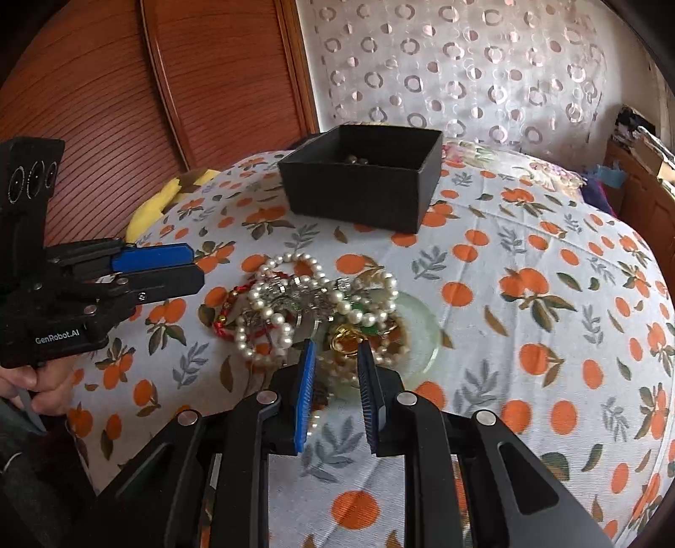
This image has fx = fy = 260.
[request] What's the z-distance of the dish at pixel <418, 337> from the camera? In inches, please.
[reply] roughly 5.6 in
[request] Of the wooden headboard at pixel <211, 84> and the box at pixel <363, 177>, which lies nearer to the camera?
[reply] the box
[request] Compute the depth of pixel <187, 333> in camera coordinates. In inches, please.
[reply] roughly 6.7 in
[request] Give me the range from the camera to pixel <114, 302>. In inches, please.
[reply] roughly 3.6 in
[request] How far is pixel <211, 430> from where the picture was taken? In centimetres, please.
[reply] roughly 6.6 cm
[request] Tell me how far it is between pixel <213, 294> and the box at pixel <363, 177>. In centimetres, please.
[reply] roughly 14.9 cm
